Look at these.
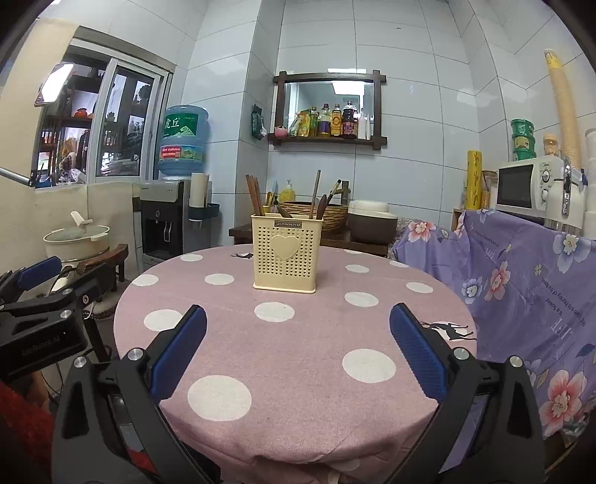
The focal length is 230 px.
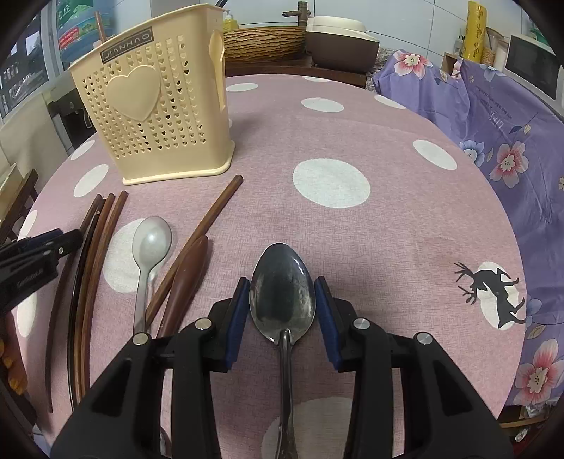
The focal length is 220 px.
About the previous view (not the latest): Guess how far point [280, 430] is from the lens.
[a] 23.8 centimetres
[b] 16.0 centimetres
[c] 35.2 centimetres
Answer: b
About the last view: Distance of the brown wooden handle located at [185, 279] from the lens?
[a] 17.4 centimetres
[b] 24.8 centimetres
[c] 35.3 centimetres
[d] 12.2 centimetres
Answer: d
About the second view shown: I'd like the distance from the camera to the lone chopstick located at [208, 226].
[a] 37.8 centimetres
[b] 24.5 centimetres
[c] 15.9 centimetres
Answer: c
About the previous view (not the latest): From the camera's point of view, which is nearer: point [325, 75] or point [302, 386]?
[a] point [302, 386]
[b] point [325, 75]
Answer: a
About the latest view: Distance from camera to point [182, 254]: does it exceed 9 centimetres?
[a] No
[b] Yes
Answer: b
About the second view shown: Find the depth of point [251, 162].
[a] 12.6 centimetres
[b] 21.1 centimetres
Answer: b
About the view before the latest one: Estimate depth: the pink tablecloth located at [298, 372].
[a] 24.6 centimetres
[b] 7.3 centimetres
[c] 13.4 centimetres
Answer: a
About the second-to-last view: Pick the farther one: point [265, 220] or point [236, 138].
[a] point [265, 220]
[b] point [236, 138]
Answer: b
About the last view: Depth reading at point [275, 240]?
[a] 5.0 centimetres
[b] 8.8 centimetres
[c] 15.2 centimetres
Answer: c
